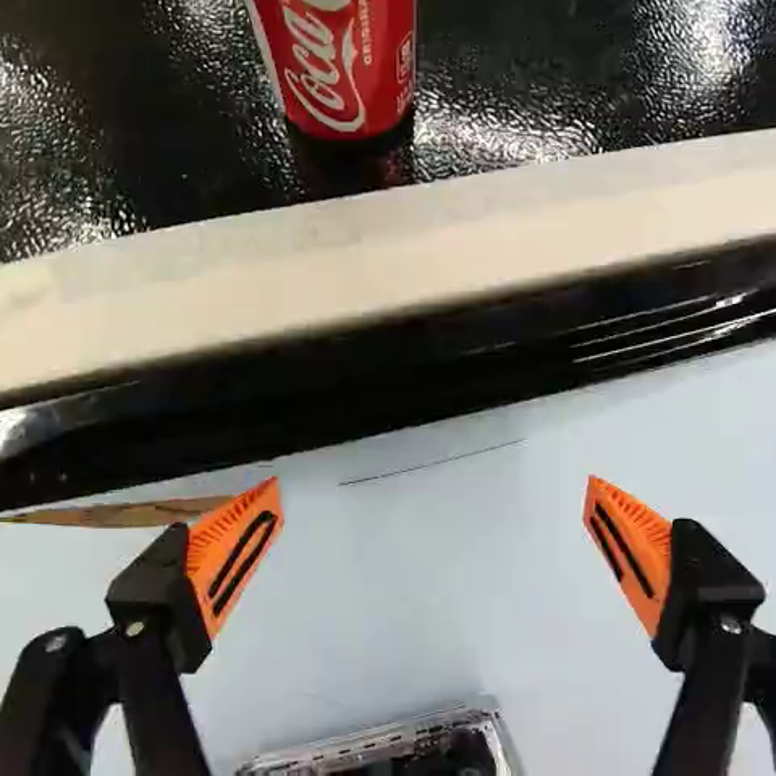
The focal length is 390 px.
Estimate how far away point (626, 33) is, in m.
0.181
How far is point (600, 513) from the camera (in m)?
0.163
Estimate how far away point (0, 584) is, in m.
0.815
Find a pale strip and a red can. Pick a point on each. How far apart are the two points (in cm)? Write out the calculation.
Pale strip: at (383, 267), depth ≈ 14.8 cm
Red can: at (341, 67), depth ≈ 13.1 cm
Offset across the image ≈ 6.5 cm
Depth offset = 14.8 - 13.1 = 1.7 cm
Total distance = sqrt(offset across the image^2 + depth offset^2) = sqrt(6.5^2 + 1.7^2) = 6.7 cm
